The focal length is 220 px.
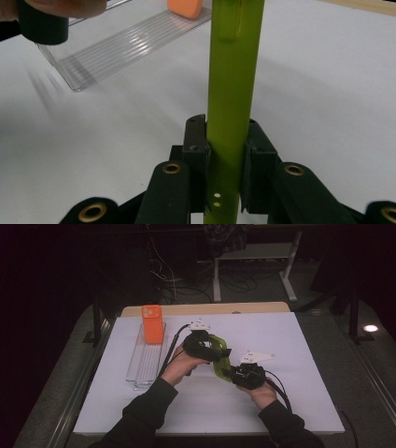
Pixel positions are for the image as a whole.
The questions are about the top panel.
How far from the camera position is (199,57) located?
0.287 metres

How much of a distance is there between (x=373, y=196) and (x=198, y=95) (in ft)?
0.542

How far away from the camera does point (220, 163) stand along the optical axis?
8.3cm

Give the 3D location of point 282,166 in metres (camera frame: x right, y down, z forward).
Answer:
(0.026, 0.017, 0.070)

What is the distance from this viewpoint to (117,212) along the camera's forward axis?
0.057m

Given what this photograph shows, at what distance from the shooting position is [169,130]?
0.690 ft

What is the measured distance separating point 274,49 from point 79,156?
24.7 cm

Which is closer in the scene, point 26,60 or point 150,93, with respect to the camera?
point 150,93

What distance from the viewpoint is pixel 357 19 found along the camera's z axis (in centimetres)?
30.1

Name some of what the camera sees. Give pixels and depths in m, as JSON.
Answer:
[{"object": "case", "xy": [234, 70], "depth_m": 0.073}]

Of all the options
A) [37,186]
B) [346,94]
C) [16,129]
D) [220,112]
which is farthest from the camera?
[16,129]

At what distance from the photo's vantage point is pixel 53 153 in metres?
0.211

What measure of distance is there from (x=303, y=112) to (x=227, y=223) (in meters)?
0.147

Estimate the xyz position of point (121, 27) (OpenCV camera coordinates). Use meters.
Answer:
(-0.131, -0.144, 0.383)

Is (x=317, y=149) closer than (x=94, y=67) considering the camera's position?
Yes

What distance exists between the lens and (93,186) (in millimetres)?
181

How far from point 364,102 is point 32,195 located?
0.299 metres

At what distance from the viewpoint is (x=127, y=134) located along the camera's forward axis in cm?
21.4
